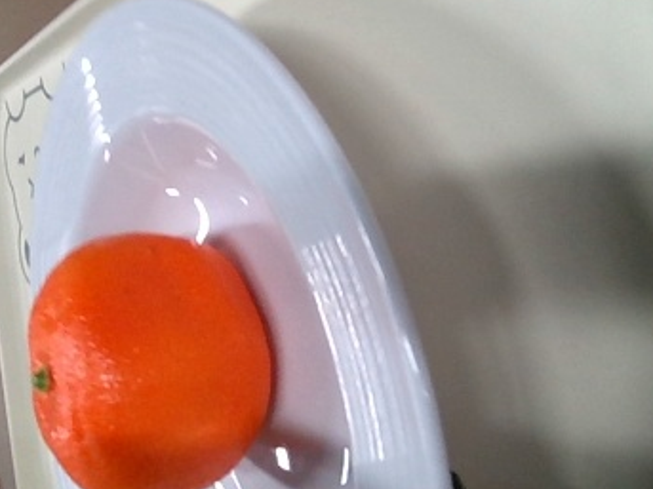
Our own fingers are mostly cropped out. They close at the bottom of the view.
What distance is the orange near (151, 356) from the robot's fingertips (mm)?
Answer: 32 mm
